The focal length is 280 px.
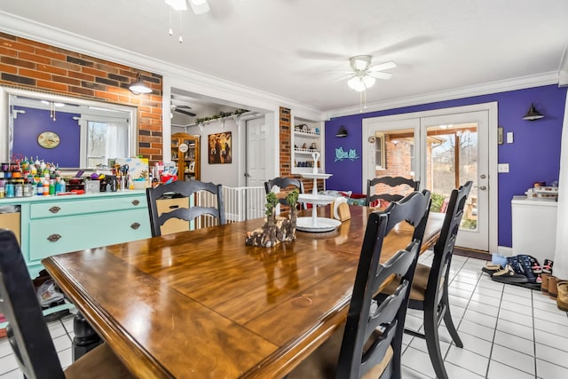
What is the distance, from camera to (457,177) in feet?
14.1

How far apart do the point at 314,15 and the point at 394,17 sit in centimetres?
63

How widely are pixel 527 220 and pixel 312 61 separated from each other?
3.11 meters

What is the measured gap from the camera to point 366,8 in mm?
2131

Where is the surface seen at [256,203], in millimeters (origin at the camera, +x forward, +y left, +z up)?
(5504, 541, -275)

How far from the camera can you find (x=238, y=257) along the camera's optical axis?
114 centimetres

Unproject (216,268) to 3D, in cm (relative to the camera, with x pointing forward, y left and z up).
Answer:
(101, 24, -28)

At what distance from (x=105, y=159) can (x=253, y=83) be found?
2.10 meters

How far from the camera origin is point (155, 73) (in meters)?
3.18

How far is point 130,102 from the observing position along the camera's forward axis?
3.00 metres

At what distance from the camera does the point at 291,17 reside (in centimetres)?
226

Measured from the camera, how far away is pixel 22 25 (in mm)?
2307

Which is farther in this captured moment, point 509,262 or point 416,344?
point 509,262

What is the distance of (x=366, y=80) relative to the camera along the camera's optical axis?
10.3 ft

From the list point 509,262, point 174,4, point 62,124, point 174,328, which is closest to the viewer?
point 174,328

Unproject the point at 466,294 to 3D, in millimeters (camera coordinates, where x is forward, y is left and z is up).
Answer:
(2730, -1750, -1005)

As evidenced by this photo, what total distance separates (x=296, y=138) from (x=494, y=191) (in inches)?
133

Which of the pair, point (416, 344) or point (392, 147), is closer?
point (416, 344)

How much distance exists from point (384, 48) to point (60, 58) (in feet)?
9.89

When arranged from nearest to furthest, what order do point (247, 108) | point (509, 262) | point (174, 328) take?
point (174, 328), point (509, 262), point (247, 108)

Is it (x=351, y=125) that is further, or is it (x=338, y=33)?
(x=351, y=125)

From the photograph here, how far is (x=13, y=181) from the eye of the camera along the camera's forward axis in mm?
2168

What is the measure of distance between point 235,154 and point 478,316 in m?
4.99
